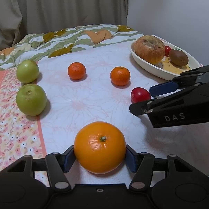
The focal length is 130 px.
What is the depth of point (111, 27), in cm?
94.8
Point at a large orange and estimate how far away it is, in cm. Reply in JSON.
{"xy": [99, 147], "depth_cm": 11.9}
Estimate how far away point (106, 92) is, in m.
0.231
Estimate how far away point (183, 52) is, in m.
0.258
